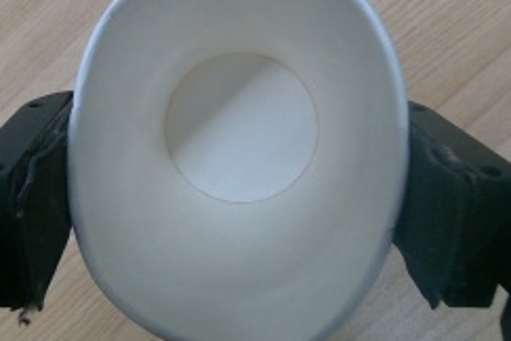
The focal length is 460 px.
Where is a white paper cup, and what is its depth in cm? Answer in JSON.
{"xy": [236, 192], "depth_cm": 15.6}
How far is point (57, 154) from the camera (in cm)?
8.6
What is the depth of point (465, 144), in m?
0.079
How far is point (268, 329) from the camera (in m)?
0.086
